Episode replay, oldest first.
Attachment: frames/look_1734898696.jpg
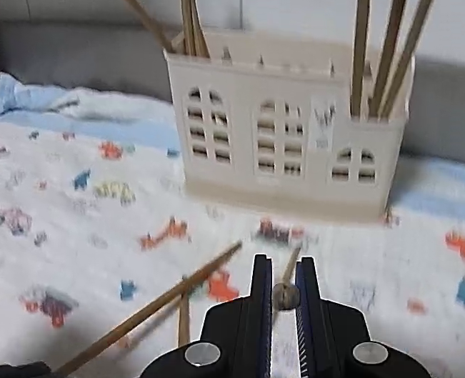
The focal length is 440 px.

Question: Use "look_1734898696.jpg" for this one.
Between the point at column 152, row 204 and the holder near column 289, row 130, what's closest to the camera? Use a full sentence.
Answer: Of the point at column 152, row 204 and the holder near column 289, row 130, the lower depth value goes to the holder near column 289, row 130.

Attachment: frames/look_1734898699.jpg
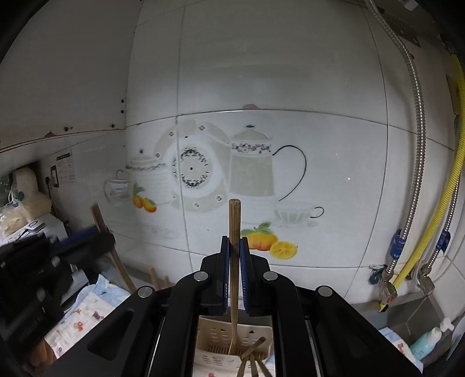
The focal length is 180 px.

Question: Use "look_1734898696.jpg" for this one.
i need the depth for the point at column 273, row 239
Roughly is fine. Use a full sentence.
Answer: Along the camera's viewing axis, the point at column 273, row 239 is 37 cm out.

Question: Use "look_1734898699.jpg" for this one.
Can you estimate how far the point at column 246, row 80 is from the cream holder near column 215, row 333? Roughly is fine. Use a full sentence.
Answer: Measured in 3D, the distance from the cream holder near column 215, row 333 to the point at column 246, row 80 is 44 cm.

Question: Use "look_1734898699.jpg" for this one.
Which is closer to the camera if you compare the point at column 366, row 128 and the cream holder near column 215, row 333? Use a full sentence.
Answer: Between the point at column 366, row 128 and the cream holder near column 215, row 333, the lens is nearest to the point at column 366, row 128.

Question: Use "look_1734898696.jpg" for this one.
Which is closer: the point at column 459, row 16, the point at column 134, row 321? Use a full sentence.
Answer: Between the point at column 459, row 16 and the point at column 134, row 321, the lens is nearest to the point at column 134, row 321.

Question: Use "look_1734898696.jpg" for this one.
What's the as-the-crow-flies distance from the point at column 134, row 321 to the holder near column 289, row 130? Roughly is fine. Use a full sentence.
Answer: Taking depth into account, the point at column 134, row 321 and the holder near column 289, row 130 are 19 cm apart.

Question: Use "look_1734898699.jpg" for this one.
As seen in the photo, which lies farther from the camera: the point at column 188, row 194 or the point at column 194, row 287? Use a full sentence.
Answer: Out of the point at column 188, row 194 and the point at column 194, row 287, the one further from the camera is the point at column 188, row 194.

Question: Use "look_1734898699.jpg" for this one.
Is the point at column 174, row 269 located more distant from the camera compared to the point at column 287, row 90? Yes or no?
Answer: yes

